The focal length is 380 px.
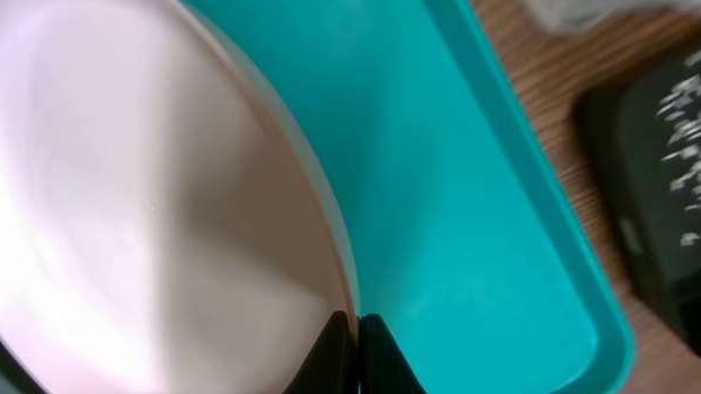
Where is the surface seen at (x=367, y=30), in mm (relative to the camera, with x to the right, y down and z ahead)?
(9, -89, 201)

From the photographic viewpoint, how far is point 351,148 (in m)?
0.218

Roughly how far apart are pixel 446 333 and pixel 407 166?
0.390 feet

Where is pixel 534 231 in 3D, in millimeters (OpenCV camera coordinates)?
(117, 22, 235)

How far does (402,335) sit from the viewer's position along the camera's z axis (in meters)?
0.252

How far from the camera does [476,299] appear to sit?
24.7cm

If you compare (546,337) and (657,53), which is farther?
(546,337)

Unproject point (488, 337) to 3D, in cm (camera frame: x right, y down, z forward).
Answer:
(9.5, 9.7, 25.6)

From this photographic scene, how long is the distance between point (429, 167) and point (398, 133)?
2.8 cm

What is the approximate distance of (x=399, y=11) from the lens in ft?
0.651

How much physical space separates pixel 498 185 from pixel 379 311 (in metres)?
0.110

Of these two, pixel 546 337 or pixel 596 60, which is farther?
pixel 546 337

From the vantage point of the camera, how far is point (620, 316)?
23.9 centimetres

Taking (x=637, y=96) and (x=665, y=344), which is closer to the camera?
(x=637, y=96)

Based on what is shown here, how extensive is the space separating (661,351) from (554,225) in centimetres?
14.3

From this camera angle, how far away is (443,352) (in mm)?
257

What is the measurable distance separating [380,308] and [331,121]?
0.124m

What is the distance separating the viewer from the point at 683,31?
20.7 centimetres

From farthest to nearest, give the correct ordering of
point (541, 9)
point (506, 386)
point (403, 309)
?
1. point (506, 386)
2. point (403, 309)
3. point (541, 9)

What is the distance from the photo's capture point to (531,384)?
10.54 inches

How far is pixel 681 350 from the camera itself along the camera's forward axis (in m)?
0.267

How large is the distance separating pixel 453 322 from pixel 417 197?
0.092 m

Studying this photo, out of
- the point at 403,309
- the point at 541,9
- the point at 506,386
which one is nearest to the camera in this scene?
the point at 541,9
